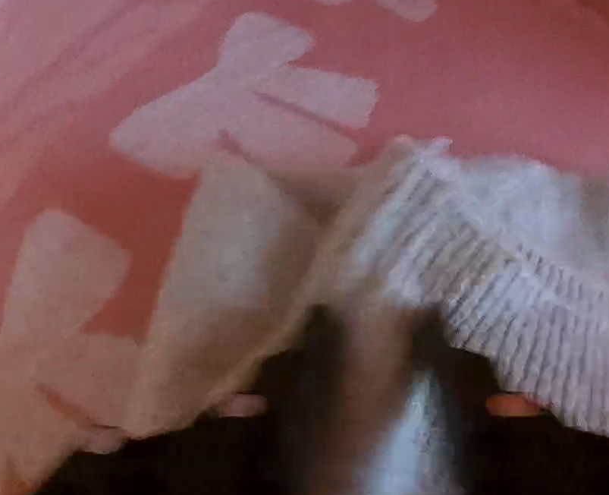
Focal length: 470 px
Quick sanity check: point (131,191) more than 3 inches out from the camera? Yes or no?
yes
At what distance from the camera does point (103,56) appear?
8 inches
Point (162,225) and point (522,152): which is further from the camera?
point (522,152)
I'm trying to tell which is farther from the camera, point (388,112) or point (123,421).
point (388,112)
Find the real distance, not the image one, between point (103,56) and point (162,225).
4 inches
